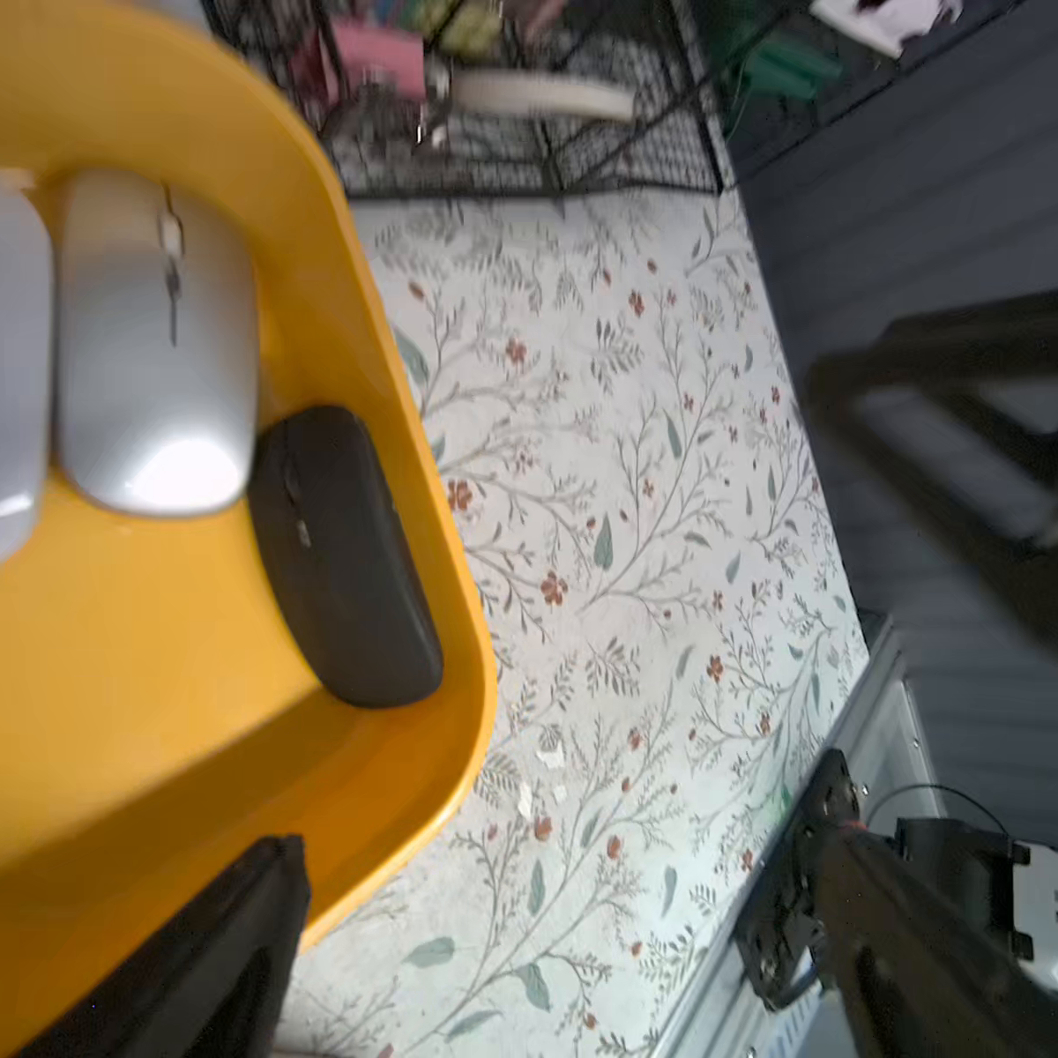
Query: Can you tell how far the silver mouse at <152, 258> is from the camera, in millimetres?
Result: I'd estimate 190 mm.
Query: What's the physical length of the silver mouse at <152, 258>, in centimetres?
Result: 10.4 cm end to end.
